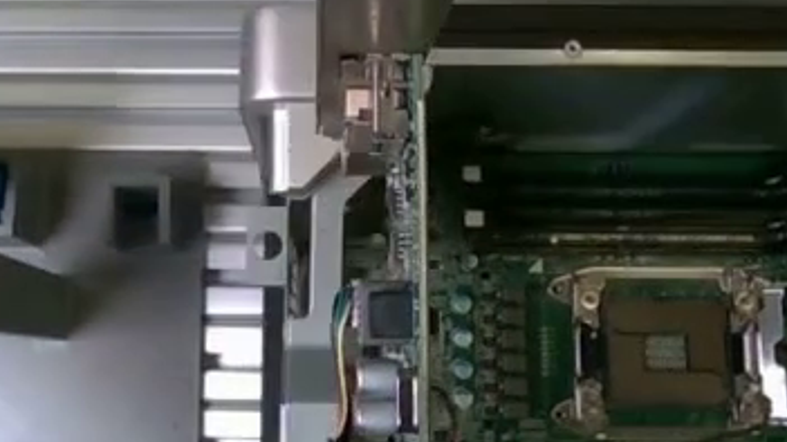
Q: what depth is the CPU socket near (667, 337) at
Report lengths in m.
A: 0.395 m
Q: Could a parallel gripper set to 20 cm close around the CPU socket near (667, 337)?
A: yes
